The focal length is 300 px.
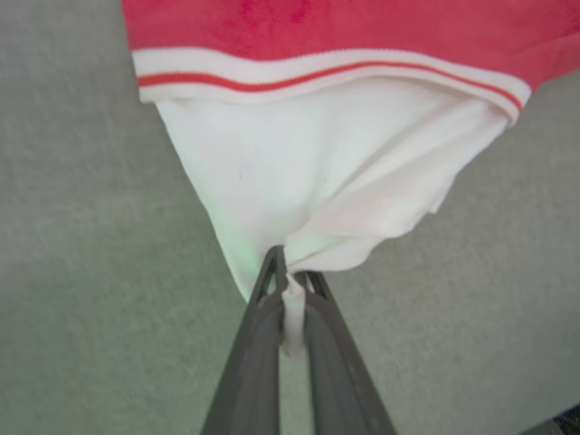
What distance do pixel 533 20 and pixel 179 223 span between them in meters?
0.21

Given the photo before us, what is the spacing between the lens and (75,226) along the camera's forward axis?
13.1cm

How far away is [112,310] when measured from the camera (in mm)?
130

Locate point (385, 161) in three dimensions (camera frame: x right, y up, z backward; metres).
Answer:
(0.044, 0.026, -0.138)

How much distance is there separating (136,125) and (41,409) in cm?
13.1

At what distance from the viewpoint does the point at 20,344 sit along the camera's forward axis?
0.412 feet

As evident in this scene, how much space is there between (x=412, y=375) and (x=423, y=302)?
0.120 feet

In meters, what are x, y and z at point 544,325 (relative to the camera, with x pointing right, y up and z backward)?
(0.138, -0.059, -0.158)

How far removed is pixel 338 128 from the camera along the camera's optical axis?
132 millimetres

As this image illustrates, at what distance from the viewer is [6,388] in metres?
0.12

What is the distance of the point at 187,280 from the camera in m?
0.13

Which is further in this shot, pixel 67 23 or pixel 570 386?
pixel 570 386

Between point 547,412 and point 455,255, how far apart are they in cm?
10.5

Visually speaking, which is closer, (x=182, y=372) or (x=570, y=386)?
(x=182, y=372)

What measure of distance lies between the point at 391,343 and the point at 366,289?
0.097 feet

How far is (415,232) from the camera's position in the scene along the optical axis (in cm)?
14.6

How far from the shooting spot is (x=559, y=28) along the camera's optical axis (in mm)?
152

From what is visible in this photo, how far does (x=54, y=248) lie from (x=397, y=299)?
158mm

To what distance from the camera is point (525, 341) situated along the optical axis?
6.16 inches

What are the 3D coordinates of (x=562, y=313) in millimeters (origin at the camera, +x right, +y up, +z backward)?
(150, -53, -159)

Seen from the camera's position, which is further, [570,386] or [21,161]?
[570,386]
